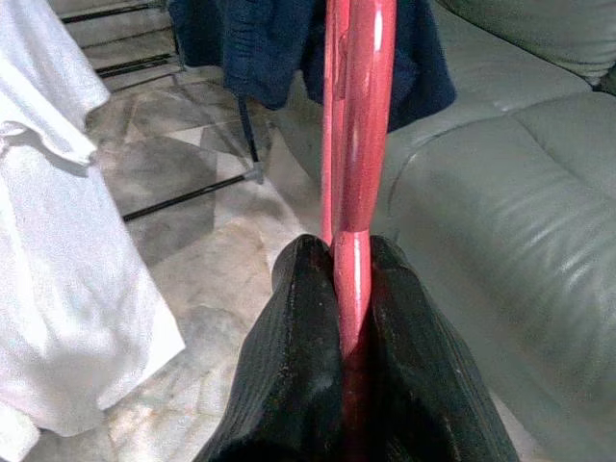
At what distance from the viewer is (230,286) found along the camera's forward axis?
85.4 cm

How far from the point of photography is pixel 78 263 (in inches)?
19.99

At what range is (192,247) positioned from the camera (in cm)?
91.1

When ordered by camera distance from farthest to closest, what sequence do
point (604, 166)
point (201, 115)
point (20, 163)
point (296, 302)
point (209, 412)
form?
1. point (201, 115)
2. point (209, 412)
3. point (604, 166)
4. point (20, 163)
5. point (296, 302)

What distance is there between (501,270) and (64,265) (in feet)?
1.844

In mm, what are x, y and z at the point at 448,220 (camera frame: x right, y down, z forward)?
(203, -8, 556)

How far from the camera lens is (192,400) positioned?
0.712 m

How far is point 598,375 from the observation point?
0.443m

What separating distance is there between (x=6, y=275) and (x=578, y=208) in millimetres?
668

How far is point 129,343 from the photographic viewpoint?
0.648 m

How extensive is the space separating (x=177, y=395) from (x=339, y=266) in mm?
757

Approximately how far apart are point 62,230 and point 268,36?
0.341m

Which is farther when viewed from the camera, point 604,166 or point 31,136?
point 604,166

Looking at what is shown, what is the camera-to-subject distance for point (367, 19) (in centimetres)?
6.0

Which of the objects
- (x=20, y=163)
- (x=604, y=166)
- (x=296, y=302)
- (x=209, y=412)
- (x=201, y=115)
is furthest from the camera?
(x=201, y=115)

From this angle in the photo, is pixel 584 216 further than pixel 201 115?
No

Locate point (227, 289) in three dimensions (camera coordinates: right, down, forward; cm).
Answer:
(-17.4, 13.7, 84.9)

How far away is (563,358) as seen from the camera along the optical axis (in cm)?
48.0

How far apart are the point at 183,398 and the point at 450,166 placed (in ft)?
2.020

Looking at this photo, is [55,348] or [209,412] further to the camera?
[209,412]

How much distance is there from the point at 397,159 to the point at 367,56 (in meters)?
0.569

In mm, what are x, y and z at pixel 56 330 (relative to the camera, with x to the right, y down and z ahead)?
(-314, 130, 483)

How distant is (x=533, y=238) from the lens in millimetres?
469
